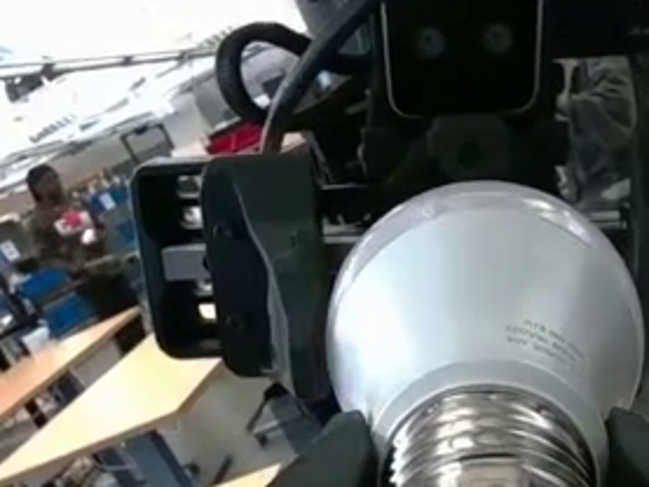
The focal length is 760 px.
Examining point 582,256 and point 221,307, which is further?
point 221,307

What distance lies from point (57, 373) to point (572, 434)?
3.679 m

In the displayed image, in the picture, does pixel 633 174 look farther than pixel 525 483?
Yes

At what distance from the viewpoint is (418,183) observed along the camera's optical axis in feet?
0.710

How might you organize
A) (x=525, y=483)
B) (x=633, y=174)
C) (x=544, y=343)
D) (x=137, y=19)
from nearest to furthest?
(x=525, y=483) < (x=544, y=343) < (x=633, y=174) < (x=137, y=19)

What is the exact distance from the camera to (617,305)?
130 mm

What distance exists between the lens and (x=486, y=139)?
21.3 cm

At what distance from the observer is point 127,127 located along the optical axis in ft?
18.420

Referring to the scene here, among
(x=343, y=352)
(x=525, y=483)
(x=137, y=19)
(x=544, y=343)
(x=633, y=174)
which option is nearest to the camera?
(x=525, y=483)

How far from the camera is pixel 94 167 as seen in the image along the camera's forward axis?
548.5cm

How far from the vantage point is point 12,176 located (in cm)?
535.3

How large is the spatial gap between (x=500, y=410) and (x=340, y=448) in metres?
0.023

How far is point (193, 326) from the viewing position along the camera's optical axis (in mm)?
224

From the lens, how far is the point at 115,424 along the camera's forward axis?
2338 millimetres

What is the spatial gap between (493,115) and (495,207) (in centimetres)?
8.7

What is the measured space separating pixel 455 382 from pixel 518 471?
0.061 ft

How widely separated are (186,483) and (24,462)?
0.498m

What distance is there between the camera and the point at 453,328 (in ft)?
0.387

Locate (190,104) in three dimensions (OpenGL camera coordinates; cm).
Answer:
(-93.0, 98.1, -573.0)

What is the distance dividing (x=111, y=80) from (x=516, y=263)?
18.846 feet

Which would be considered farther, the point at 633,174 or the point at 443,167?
the point at 443,167

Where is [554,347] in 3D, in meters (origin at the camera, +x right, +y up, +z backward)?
(0.036, -0.016, -0.115)

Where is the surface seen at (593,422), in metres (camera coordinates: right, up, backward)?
(0.037, -0.024, -0.098)
